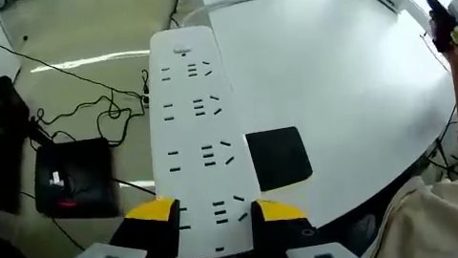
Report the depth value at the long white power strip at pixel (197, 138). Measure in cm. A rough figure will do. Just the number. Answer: 15
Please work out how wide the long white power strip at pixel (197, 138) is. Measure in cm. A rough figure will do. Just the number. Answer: 7
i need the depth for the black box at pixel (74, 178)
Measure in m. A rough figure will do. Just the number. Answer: 0.70
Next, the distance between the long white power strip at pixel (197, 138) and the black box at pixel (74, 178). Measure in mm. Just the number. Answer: 870
